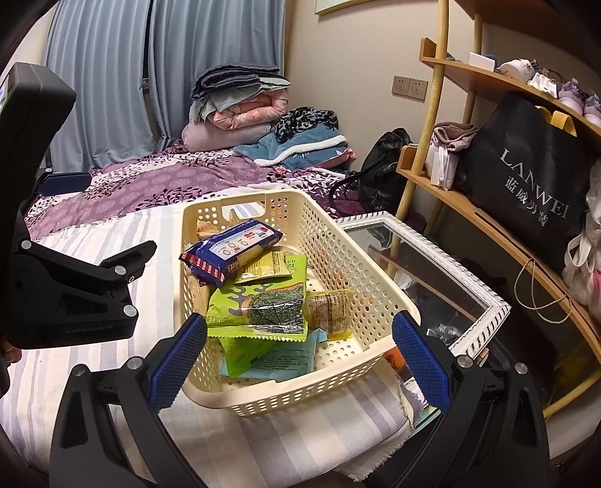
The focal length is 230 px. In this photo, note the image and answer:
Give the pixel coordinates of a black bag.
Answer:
[526,180]

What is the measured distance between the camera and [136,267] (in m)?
0.116

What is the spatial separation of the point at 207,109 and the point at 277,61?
2.394 ft

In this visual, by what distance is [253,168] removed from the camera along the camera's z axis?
102.3 cm

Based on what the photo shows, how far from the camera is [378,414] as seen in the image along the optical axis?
18.1cm

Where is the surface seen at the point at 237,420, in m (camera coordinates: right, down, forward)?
(-0.060, 0.169, 0.173)

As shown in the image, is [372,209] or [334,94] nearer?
[372,209]

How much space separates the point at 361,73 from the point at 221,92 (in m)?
0.738

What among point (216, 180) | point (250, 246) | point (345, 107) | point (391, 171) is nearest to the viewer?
point (250, 246)

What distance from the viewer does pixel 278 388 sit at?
0.121 meters

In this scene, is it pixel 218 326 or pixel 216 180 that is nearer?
pixel 218 326

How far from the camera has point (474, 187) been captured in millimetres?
407

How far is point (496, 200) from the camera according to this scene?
0.347m

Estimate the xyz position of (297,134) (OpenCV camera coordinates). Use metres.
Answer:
(-0.012, -0.583, 1.090)

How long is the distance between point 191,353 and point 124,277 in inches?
2.22

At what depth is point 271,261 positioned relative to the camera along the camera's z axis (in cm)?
23.8

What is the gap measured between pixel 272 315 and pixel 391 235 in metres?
0.424

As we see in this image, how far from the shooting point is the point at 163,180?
886mm
